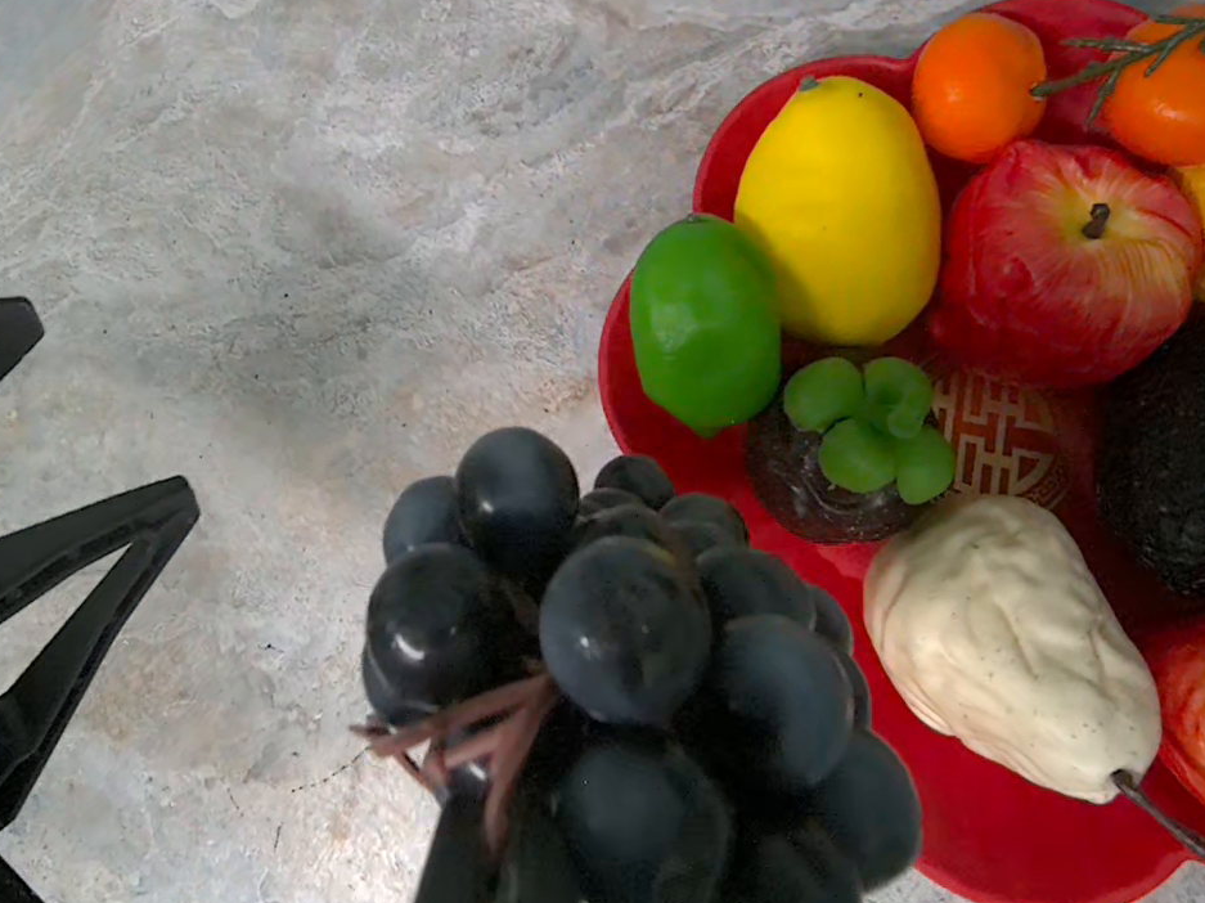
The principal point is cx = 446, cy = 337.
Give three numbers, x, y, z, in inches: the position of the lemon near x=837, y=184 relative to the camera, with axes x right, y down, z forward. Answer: (4.1, -1.7, 10.3)
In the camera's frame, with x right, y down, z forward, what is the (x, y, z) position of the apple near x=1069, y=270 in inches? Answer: (6.4, -0.7, 9.7)
